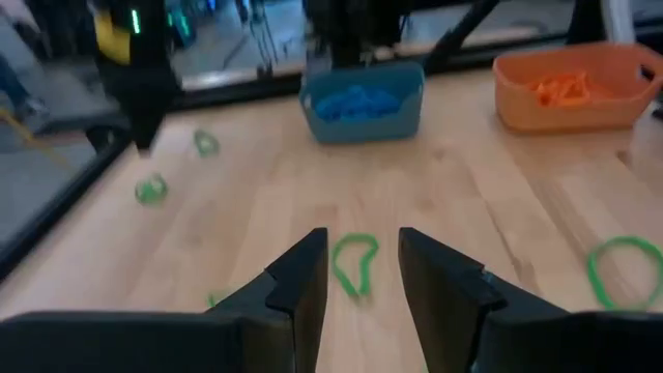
- After mirroring the image top-to-bottom, is the orange basket at (611, 63) on the right or left side?
A) left
B) right
- B) right
- Which direction of camera yaw, left or right, would take the orange basket at (611, 63) farther from the middle of the image?
A) left
B) right
- A) left
